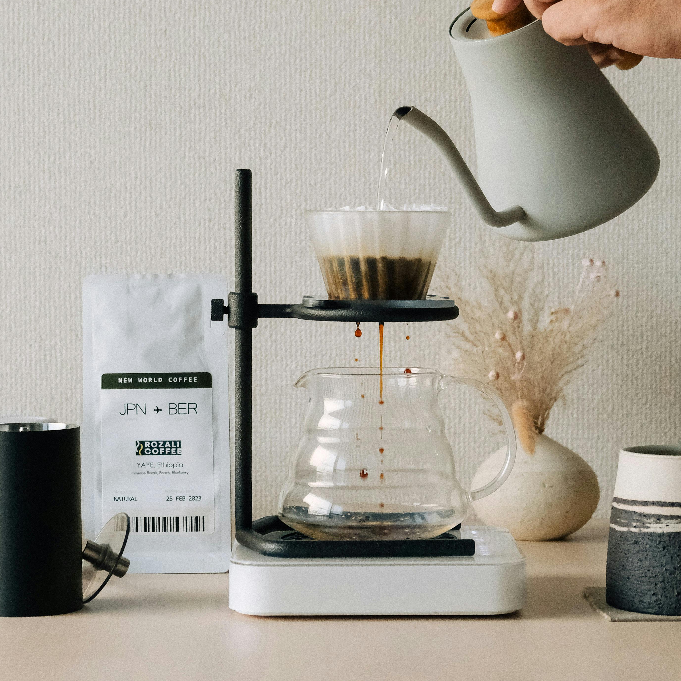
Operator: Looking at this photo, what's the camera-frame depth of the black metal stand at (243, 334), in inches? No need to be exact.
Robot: About 40 inches
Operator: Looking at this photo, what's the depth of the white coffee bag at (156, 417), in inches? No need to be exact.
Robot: About 41 inches
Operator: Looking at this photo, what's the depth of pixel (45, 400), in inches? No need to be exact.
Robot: About 49 inches
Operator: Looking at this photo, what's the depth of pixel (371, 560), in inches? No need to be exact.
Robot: About 38 inches
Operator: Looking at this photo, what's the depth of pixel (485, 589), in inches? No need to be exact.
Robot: About 37 inches
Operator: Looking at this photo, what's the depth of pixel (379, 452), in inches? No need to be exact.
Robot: About 40 inches
